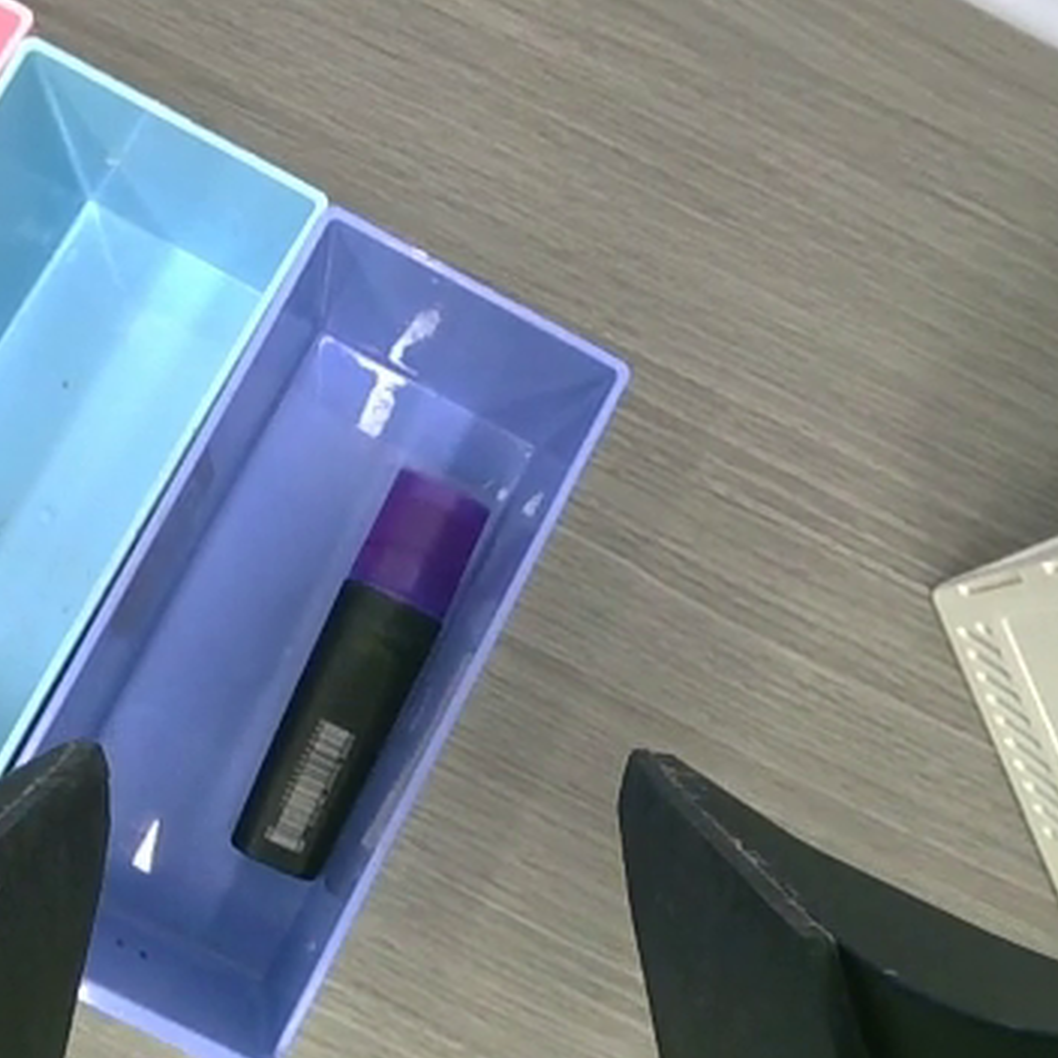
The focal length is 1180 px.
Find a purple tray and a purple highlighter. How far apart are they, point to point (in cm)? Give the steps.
Purple tray: at (392, 365), depth ~ 31.3 cm
Purple highlighter: at (398, 590), depth ~ 29.4 cm
Offset in the image plane ~ 6.1 cm
Depth offset = 31.3 - 29.4 = 1.9 cm
Distance = sqrt(offset in the image plane**2 + depth offset**2) = sqrt(6.1**2 + 1.9**2) = 6.4 cm
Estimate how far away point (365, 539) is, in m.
0.313
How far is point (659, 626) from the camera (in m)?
0.318
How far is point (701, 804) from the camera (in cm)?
11.9
